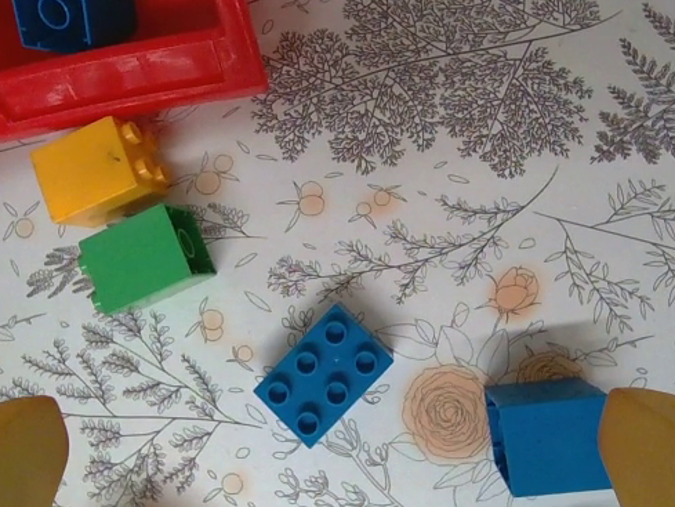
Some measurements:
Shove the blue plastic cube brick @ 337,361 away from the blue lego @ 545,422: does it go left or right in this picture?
left
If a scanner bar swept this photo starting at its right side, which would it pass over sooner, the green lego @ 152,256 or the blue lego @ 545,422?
the blue lego
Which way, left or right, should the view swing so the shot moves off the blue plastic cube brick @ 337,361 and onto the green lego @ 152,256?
left
